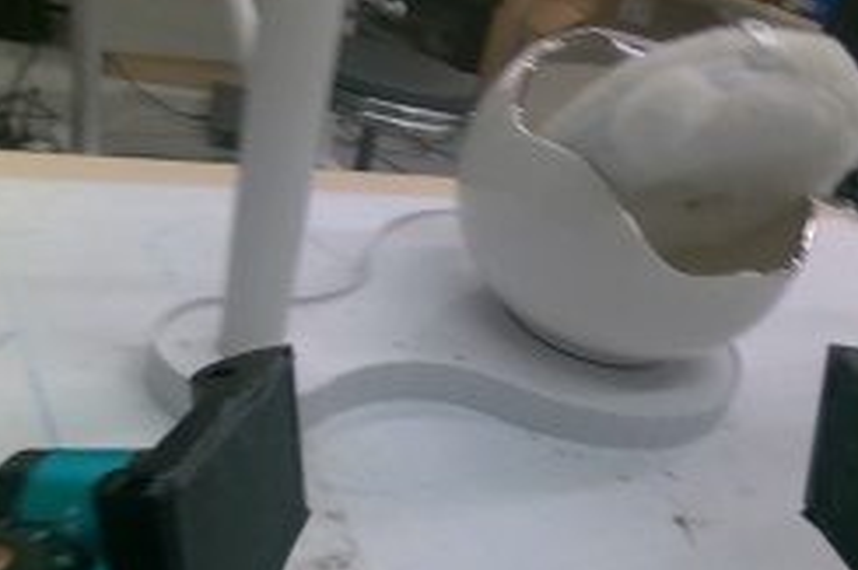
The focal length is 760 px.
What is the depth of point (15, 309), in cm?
24.2
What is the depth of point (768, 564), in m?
0.249
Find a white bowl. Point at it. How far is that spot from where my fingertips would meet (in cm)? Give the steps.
Where the fingertips would meet: at (555, 438), depth ≈ 11.4 cm
White bowl: at (590, 285), depth ≈ 25.4 cm
Forward = object depth − fingertip depth = 25.4 − 11.4 = 14.0 cm
Right of the fingertips ≈ 2.3 cm
Down from the fingertips ≈ -4.2 cm
Total distance = √(forward² + right² + down²) = √(14.0² + 2.3² + (-4.2)²) = 14.8 cm
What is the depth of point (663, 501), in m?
0.260
